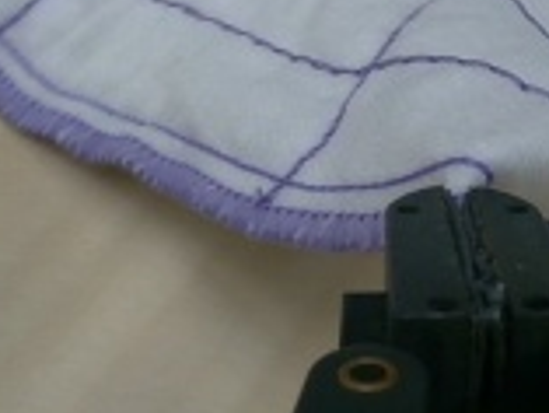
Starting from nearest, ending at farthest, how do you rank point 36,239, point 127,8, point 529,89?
point 529,89 → point 36,239 → point 127,8

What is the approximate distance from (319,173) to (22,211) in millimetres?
62

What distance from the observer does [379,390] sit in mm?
68

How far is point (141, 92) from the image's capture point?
0.581 feet

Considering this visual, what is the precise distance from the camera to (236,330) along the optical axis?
154 millimetres

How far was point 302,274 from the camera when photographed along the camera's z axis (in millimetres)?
160

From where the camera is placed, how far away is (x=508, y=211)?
0.099 metres

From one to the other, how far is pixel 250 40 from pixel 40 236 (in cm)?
6.4

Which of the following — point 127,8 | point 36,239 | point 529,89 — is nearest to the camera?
point 529,89

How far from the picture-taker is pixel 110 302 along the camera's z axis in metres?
0.157

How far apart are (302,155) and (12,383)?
0.069m

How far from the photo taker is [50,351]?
15.2cm

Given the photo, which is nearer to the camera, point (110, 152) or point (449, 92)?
point (449, 92)

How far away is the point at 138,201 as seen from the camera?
0.168 metres

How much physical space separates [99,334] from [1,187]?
0.131ft

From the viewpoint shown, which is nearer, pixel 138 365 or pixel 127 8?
pixel 138 365

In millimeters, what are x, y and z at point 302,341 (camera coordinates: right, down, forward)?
(6, 27, 153)

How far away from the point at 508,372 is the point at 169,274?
0.095 metres

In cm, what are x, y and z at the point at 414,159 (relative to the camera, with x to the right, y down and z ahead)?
(2.5, -0.8, 13.1)

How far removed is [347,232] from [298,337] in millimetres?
30

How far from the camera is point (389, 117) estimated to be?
0.148m

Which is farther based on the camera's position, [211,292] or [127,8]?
[127,8]

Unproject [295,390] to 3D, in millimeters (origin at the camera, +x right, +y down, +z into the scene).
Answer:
(4, 35, 148)
